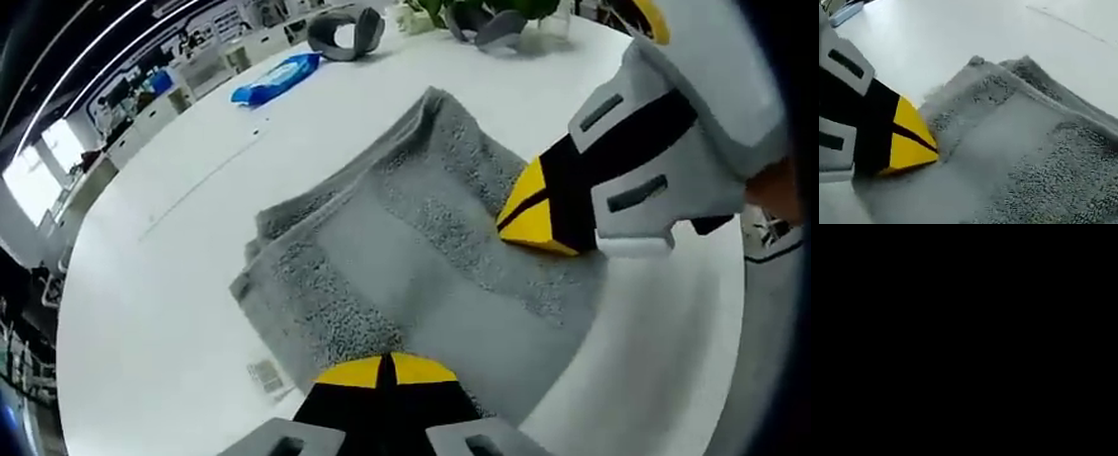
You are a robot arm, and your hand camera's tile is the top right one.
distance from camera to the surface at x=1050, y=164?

The surface at x=1050, y=164 sits about 0.123 m away.

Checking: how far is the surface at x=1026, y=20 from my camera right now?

About 0.339 m.

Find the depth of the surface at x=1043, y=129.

Its depth is about 0.140 m.

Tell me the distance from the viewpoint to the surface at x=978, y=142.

The camera is 0.149 m from the surface at x=978, y=142.

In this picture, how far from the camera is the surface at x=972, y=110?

Somewhere near 0.167 m.

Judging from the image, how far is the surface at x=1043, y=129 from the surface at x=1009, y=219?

Somewhere around 0.065 m.

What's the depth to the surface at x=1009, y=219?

Close to 0.115 m.

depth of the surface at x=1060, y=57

Approximately 0.251 m.

